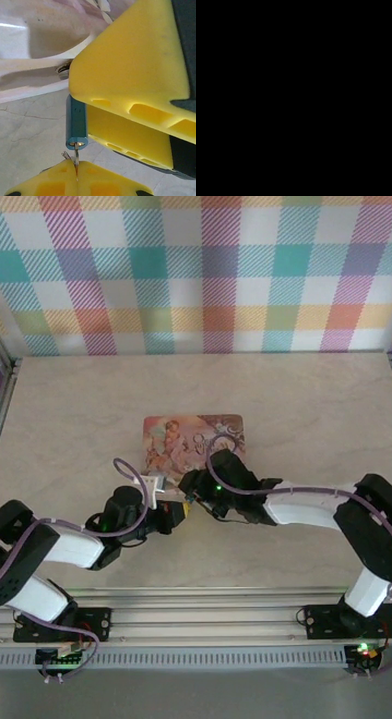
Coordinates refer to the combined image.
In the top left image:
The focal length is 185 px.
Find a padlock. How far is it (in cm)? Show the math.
Location: (76, 122)
Endpoints: (66, 122), (86, 122)
Apparent span = 86 - 66 = 20 px
True span ≈ 1.0 cm
Distance from the camera = focal length × true span / apparent span = 185 × 1.0 / 20 = 9.2 cm
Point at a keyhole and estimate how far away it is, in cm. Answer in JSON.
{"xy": [80, 142], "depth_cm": 9.2}
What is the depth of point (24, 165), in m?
0.122
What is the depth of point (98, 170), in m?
0.079
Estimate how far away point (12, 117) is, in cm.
12.8
